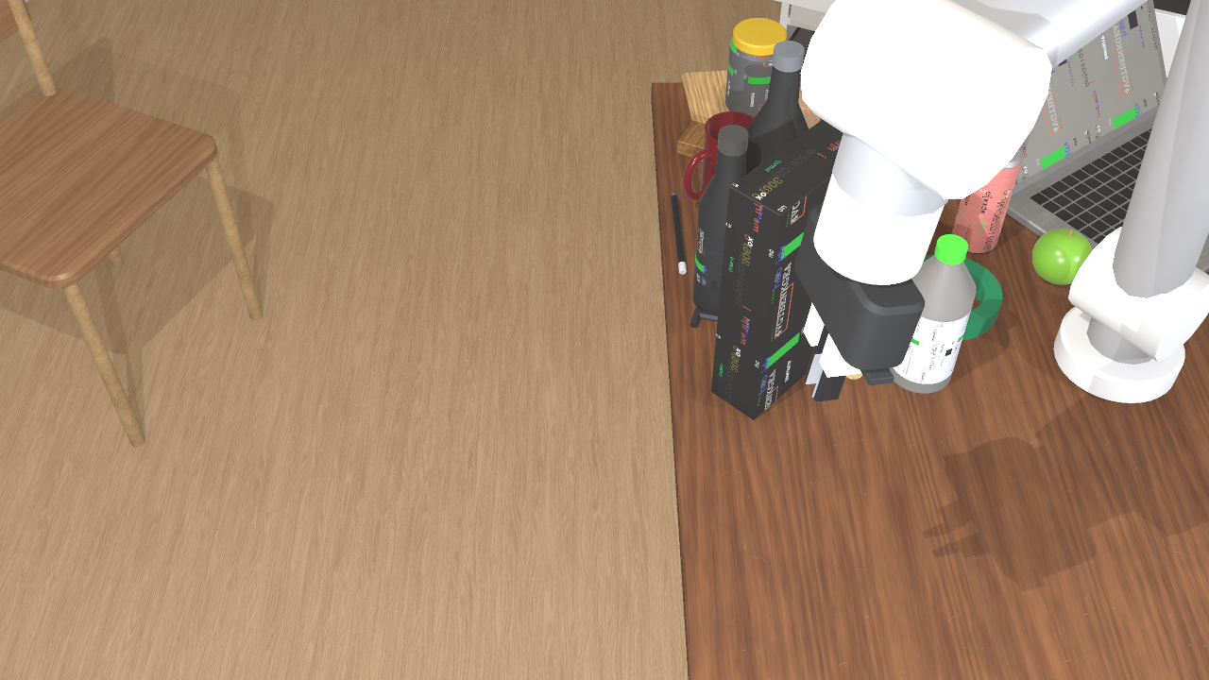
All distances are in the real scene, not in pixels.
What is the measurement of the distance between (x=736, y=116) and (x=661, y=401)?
1085mm

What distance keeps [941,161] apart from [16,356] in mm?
2366

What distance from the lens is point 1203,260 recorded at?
56.79 inches

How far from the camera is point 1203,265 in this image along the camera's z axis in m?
1.436

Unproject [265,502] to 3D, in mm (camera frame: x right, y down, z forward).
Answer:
(-632, 304, 2333)

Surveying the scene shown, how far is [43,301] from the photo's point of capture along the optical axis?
270.1 centimetres

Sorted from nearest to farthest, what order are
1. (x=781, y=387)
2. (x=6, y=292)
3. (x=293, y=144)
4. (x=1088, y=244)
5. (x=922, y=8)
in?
(x=922, y=8)
(x=781, y=387)
(x=1088, y=244)
(x=6, y=292)
(x=293, y=144)

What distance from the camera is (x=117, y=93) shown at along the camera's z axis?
3224mm

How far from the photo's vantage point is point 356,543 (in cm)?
227.0

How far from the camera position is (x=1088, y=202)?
1512mm

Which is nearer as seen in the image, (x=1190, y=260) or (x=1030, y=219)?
(x=1190, y=260)

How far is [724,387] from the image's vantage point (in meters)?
1.299

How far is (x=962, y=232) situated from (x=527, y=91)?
6.385 feet

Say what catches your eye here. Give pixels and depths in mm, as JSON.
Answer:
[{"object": "bottle", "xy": [939, 318], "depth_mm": 1239}]

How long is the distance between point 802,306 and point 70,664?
151.5 centimetres

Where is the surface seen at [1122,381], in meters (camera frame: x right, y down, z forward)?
(0.534, 0.042, 1.287)

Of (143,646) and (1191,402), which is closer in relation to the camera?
(1191,402)

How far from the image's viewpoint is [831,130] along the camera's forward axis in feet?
3.850
